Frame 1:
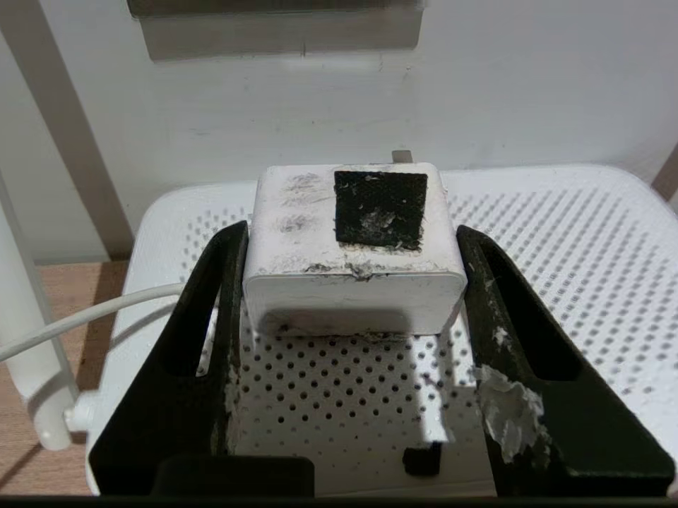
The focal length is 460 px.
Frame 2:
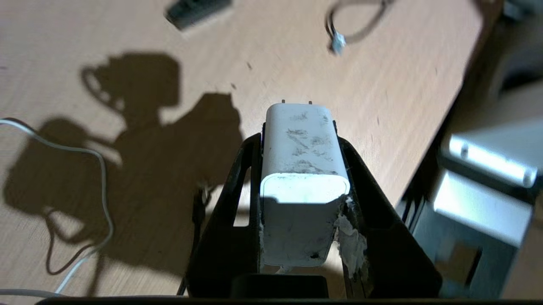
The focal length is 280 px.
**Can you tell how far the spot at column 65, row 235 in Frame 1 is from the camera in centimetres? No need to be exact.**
The spot at column 65, row 235 in Frame 1 has a depth from the camera of 19 centimeters.

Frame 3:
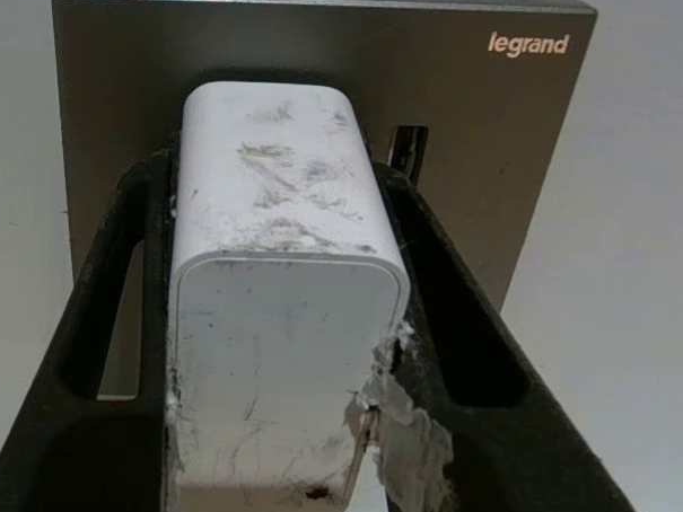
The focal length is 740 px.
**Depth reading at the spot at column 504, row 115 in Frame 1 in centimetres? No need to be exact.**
The spot at column 504, row 115 in Frame 1 is at a depth of 17 centimeters.

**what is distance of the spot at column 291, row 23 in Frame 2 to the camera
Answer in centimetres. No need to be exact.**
Looking through the camera, the spot at column 291, row 23 in Frame 2 is about 30 centimeters away.

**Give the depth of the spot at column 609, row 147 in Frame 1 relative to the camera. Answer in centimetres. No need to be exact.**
The estimated depth of the spot at column 609, row 147 in Frame 1 from the camera is 19 centimeters.

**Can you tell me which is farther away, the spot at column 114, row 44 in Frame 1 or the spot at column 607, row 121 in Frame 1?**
Depth comparison of the spot at column 114, row 44 in Frame 1 and the spot at column 607, row 121 in Frame 1: the farther is the spot at column 607, row 121 in Frame 1.

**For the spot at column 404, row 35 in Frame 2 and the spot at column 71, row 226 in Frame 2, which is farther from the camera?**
Of the spot at column 404, row 35 in Frame 2 and the spot at column 71, row 226 in Frame 2, the more remote from the camera is the spot at column 404, row 35 in Frame 2.

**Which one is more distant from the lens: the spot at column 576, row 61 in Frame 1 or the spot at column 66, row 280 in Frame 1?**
Between the spot at column 66, row 280 in Frame 1 and the spot at column 576, row 61 in Frame 1, the one that lies farther from the camera is the spot at column 66, row 280 in Frame 1.

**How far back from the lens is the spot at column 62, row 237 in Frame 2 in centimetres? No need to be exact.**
The distance from the camera to the spot at column 62, row 237 in Frame 2 is 26 centimeters.

